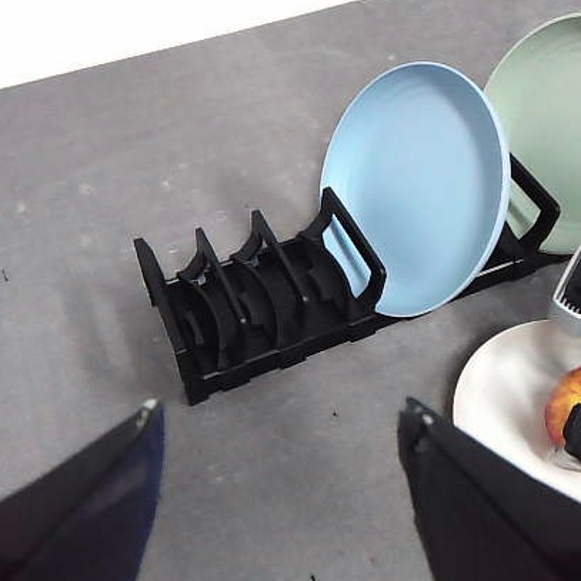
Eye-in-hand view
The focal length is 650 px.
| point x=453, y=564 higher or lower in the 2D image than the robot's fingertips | lower |
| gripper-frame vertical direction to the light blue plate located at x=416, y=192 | down |
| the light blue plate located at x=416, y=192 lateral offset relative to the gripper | right 4.2 inches |
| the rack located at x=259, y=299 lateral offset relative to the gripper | left 0.9 inches |
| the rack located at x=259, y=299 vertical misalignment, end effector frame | down 5.2 inches |
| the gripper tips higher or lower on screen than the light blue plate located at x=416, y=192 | lower |
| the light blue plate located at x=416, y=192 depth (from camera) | 21.1 inches |
